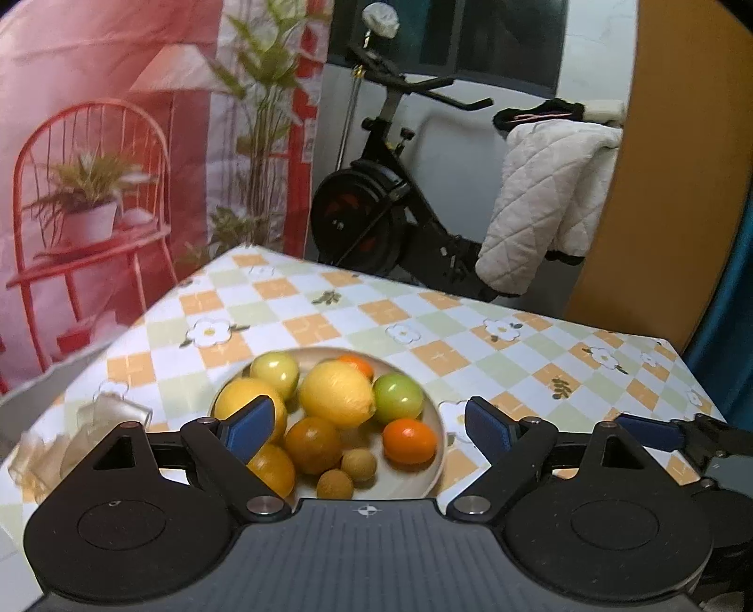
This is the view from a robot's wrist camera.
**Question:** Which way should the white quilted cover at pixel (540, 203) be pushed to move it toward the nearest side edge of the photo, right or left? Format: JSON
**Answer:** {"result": "right"}

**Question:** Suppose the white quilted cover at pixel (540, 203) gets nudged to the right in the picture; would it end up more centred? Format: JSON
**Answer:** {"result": "no"}

